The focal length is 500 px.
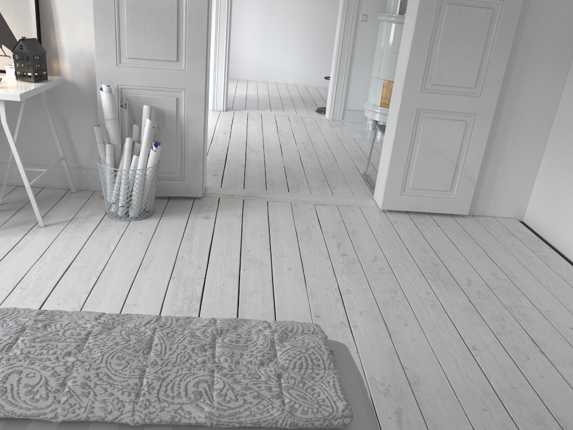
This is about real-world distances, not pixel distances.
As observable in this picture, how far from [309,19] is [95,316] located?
325 inches

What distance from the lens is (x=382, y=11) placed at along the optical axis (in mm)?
6013

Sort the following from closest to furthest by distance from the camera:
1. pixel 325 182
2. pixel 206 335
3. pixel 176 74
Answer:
pixel 206 335, pixel 176 74, pixel 325 182

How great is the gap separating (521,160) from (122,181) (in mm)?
2797

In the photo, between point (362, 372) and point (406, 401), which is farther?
point (362, 372)

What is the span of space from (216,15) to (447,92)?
3563 mm

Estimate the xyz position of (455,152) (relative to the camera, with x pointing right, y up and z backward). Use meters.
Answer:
(1.19, 0.43, -3.50)

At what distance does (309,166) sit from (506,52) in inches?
73.9

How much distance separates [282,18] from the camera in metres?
8.57

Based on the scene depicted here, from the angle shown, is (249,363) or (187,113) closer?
(249,363)

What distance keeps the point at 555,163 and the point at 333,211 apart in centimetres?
158

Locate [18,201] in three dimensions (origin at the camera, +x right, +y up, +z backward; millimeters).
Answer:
(-1737, 74, -3212)

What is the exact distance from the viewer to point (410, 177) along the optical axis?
3561 mm

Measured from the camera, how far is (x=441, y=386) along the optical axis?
198 cm

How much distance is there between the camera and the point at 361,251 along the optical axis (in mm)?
3031

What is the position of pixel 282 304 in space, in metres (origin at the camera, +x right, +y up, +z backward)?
(-0.02, -0.44, -2.41)

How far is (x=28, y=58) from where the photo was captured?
117 inches

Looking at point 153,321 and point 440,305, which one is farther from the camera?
point 440,305

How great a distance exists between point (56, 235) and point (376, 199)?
2.25 metres

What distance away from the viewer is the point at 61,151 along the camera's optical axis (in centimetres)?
331

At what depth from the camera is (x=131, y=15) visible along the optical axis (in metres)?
2.97

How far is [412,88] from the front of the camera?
330 centimetres

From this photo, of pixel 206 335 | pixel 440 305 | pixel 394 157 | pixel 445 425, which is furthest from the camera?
pixel 394 157
